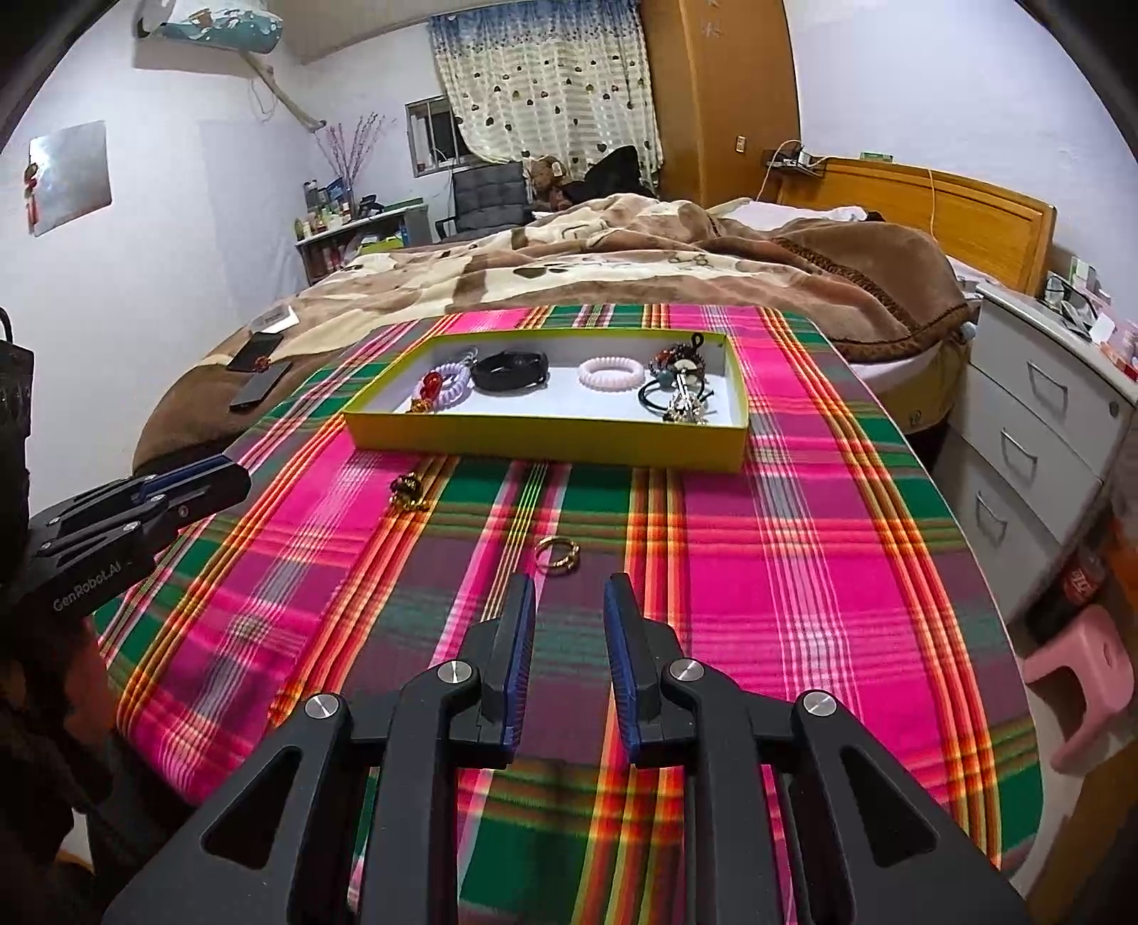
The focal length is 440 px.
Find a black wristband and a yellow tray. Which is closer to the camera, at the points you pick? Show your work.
Black wristband: at (511, 371), depth ≈ 34.6 cm
Yellow tray: at (562, 422), depth ≈ 25.4 cm
Depths: 25.4 < 34.6
Closer to the camera: yellow tray
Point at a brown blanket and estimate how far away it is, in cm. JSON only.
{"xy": [879, 287], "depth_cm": 65.0}
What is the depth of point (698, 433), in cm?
23.7
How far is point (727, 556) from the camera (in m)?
0.203
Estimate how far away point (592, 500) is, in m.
0.245
